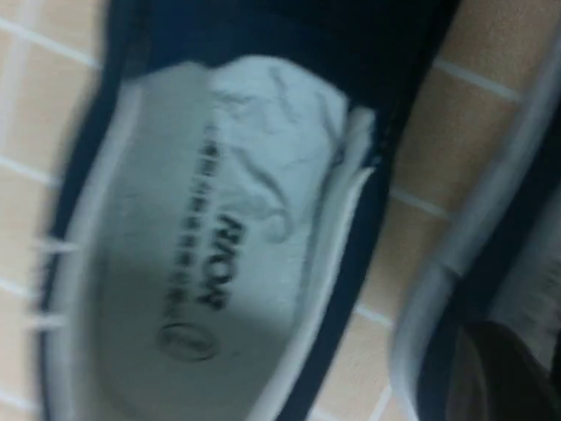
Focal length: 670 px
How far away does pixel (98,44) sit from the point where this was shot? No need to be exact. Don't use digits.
twenty-one centimetres
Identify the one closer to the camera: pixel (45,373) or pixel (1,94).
pixel (45,373)
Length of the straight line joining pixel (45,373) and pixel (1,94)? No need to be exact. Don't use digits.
ten centimetres
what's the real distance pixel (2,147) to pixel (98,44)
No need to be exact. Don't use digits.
five centimetres
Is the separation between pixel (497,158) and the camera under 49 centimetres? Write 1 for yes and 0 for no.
1
